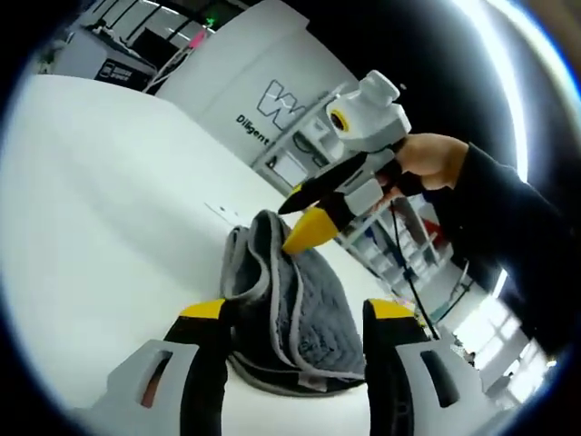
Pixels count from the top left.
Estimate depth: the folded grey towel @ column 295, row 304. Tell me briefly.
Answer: Approximately 0.127 m.
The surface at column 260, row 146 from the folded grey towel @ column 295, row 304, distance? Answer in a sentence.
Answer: I get 2.530 m.
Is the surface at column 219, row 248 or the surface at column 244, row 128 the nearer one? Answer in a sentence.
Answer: The nearer one is the surface at column 219, row 248.
